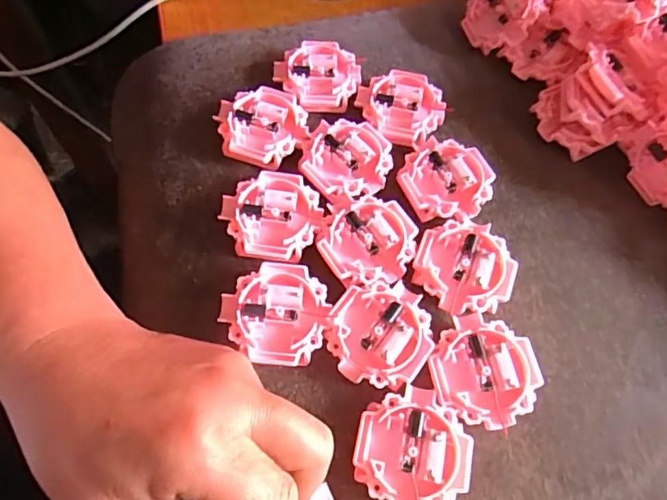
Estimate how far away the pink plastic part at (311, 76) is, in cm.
33.4
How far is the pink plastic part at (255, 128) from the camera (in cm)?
31.4
